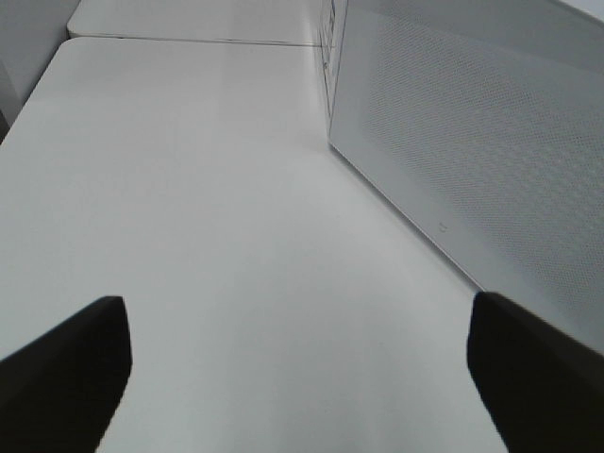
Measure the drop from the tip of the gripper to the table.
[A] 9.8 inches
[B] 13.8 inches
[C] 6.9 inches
A
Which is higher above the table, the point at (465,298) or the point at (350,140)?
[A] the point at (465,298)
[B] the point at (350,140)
B
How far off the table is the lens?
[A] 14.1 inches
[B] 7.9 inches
A
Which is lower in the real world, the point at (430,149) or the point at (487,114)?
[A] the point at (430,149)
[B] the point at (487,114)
A
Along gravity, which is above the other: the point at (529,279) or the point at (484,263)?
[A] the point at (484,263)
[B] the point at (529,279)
B
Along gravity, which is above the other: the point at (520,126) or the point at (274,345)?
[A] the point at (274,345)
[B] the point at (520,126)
B
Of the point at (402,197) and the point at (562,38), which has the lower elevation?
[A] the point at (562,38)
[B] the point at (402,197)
B
